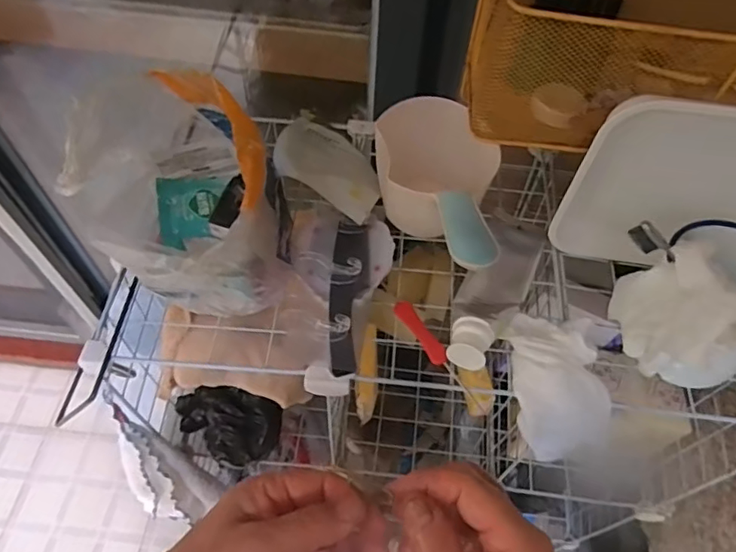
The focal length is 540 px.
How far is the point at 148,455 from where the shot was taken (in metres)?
0.610

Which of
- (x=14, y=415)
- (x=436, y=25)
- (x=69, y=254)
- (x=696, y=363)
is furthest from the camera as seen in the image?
(x=14, y=415)

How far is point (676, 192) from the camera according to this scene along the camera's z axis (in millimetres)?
488

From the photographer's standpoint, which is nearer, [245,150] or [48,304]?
[245,150]

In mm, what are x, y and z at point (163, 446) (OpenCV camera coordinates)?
(-232, 194, 624)

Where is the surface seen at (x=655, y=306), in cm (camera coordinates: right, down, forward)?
(20.5, 2.2, 38.5)

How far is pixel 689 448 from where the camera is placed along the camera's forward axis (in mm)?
621

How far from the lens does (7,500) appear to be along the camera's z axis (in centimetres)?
124.8

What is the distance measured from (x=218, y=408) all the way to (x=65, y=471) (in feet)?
2.822

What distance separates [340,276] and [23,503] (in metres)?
1.183

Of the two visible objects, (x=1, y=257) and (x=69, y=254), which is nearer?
(x=69, y=254)

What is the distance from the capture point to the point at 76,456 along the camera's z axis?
4.271 feet

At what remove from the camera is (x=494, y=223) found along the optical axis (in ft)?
1.786

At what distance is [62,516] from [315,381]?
1.156m

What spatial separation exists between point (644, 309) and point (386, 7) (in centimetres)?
42.6

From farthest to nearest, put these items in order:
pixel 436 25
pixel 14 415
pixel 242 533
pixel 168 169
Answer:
1. pixel 14 415
2. pixel 436 25
3. pixel 168 169
4. pixel 242 533

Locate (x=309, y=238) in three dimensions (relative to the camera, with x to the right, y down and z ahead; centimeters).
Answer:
(-5.5, -3.6, 52.4)

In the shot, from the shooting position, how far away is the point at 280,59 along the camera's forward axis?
42.58 inches

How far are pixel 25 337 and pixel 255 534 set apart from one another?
139.6cm

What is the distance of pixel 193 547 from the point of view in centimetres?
27.4

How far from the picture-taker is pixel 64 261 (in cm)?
121.6

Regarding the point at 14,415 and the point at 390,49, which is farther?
the point at 14,415

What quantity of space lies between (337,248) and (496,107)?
192mm
